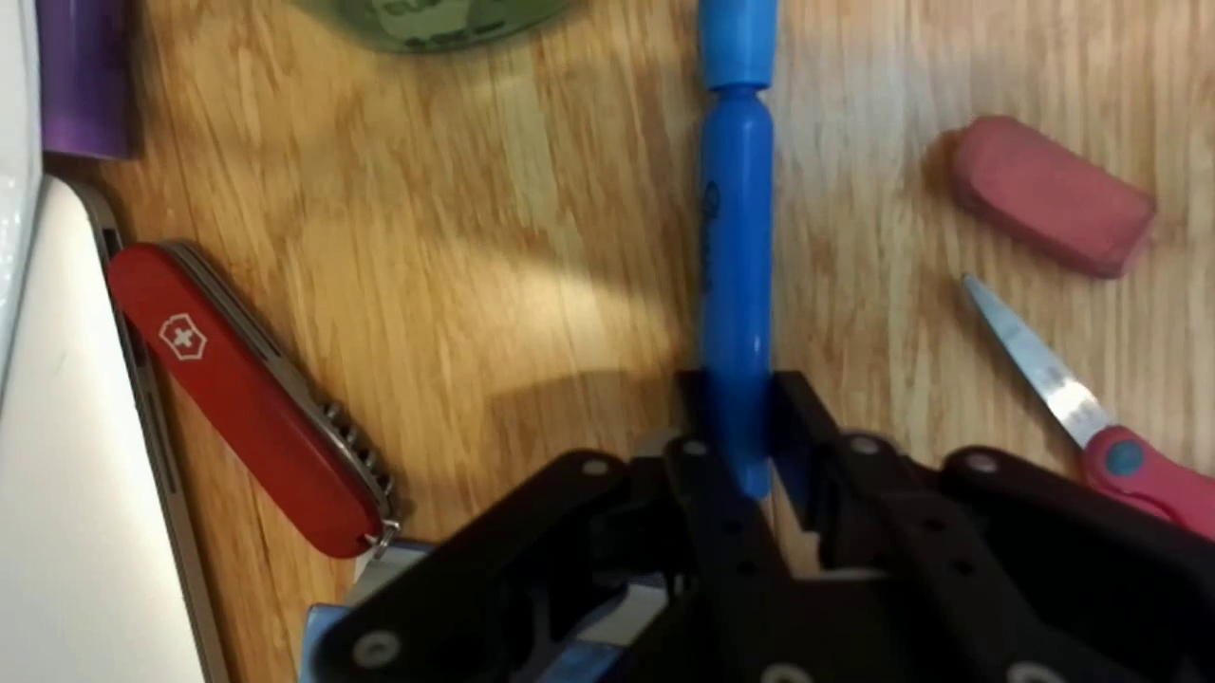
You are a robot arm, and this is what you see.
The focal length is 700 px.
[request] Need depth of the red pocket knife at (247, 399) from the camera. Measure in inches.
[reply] 6.5 inches
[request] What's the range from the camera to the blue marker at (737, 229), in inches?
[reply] 6.4 inches
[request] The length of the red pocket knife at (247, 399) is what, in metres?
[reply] 0.091 metres
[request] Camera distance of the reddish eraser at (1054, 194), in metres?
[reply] 0.166 metres
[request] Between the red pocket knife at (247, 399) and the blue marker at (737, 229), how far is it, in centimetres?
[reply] 12.2 centimetres
